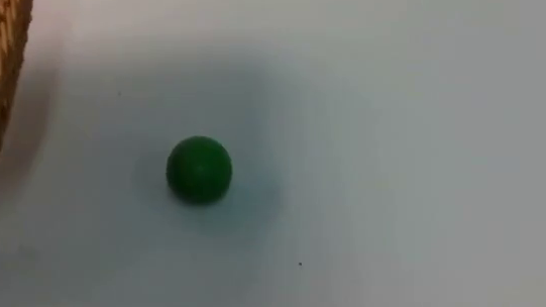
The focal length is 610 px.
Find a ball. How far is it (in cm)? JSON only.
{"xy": [200, 169], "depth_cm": 39.5}
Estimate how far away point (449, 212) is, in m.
0.422
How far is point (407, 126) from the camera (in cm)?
45.6
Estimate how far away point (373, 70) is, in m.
0.482
